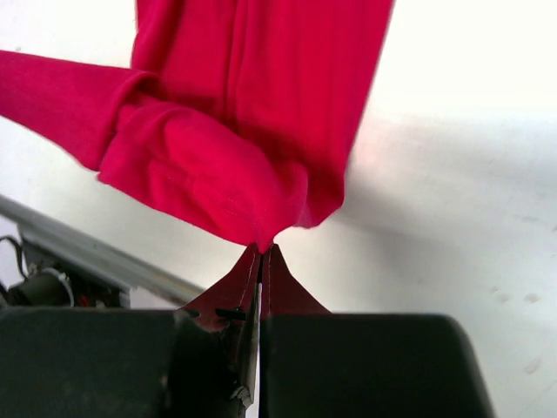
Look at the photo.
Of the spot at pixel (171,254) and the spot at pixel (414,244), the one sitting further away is the spot at pixel (171,254).
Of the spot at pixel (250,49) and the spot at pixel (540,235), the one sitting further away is the spot at pixel (250,49).
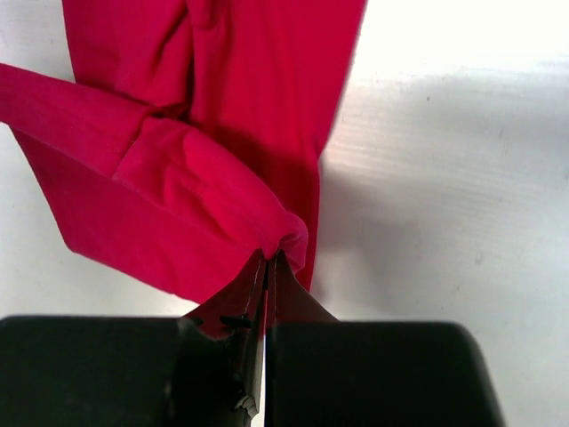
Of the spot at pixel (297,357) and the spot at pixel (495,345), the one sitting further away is the spot at pixel (495,345).
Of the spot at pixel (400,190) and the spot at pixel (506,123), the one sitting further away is the spot at pixel (400,190).
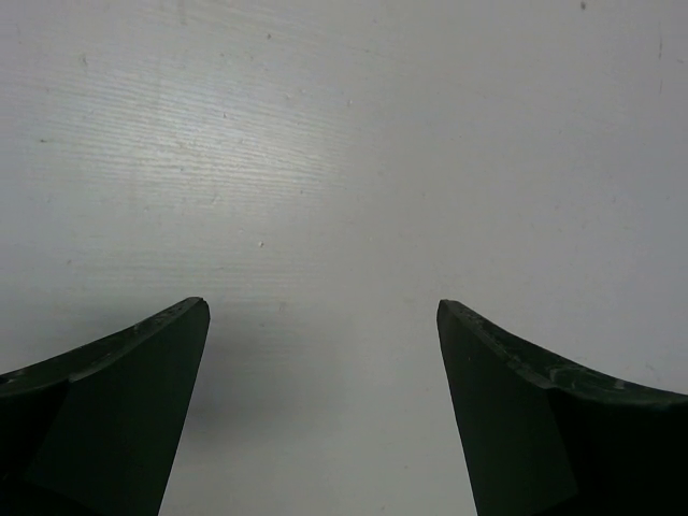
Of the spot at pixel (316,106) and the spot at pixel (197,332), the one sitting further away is the spot at pixel (316,106).
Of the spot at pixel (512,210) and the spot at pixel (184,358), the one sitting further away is the spot at pixel (512,210).
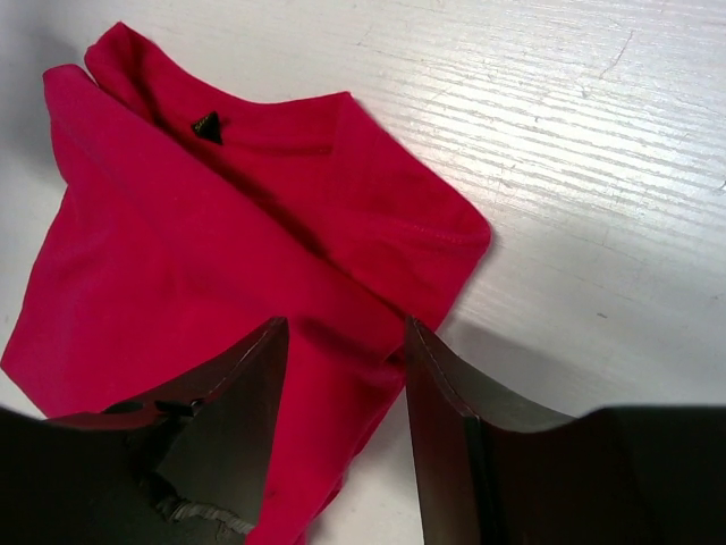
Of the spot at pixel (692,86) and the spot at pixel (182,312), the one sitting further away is the spot at pixel (182,312).
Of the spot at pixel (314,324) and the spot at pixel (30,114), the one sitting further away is the spot at pixel (30,114).
